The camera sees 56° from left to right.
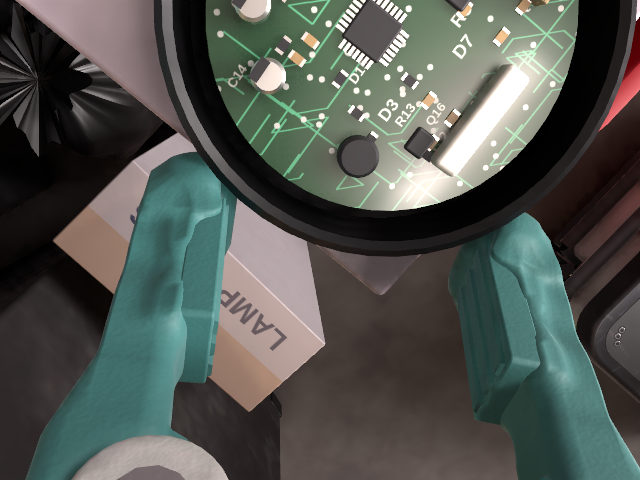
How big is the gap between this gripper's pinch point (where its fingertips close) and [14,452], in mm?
299

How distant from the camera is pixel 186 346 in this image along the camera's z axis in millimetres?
89

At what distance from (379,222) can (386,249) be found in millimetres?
13

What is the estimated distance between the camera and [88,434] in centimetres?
6.9

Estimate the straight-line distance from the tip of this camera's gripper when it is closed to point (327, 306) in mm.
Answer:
730

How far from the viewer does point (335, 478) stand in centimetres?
92.4

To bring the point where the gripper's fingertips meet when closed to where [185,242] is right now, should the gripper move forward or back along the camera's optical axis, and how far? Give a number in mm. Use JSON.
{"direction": "back", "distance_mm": 26}

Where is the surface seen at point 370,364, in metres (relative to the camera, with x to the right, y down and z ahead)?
(0.074, 0.182, 0.876)

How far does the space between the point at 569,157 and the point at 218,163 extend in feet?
0.209

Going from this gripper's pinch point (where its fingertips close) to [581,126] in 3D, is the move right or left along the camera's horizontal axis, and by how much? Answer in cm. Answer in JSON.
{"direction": "right", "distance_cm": 4.2}

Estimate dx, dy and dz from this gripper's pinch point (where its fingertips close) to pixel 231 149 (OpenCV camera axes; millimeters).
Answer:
(-23, -15, -6)

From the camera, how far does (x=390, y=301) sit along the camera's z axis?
0.851 m

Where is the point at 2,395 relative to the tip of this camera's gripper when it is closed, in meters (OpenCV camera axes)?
(-0.190, 0.093, 0.224)

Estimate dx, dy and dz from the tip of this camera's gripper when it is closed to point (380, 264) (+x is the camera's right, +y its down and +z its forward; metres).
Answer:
(0.008, 0.008, 0.012)

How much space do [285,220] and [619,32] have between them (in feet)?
0.221

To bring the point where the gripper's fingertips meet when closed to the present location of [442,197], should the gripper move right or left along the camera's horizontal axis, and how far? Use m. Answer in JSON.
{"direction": "right", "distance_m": 0.018}

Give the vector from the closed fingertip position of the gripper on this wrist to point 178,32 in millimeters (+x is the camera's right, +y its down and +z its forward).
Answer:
(-30, -34, -19)

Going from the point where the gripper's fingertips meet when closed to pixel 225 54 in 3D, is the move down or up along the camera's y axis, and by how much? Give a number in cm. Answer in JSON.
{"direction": "up", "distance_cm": 3.0}

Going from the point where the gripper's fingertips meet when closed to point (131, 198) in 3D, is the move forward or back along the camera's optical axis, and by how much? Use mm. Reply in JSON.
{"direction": "forward", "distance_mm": 303}

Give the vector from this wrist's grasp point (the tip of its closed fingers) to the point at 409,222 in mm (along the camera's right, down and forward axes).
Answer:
(13, -1, 0)
